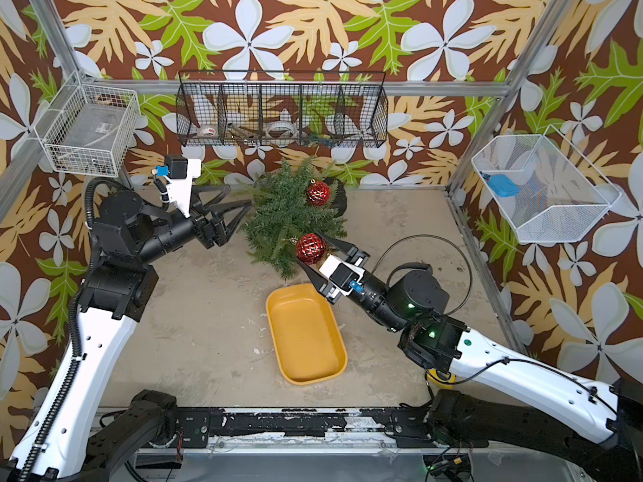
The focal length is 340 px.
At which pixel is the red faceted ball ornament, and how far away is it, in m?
(318, 193), 0.725 m
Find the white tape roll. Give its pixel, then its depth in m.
(278, 127), 1.005 m
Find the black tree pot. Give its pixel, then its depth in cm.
(340, 202), 111.0 cm
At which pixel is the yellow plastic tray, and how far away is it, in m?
(296, 314), 0.916 m
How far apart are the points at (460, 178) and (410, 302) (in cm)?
93.3
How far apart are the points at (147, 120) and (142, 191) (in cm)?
29.6
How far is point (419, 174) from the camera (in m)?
1.233
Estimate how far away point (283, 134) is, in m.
1.103
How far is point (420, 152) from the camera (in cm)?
115.0
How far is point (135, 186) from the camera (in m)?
1.259
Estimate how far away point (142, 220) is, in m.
0.456
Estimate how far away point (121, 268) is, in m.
0.498
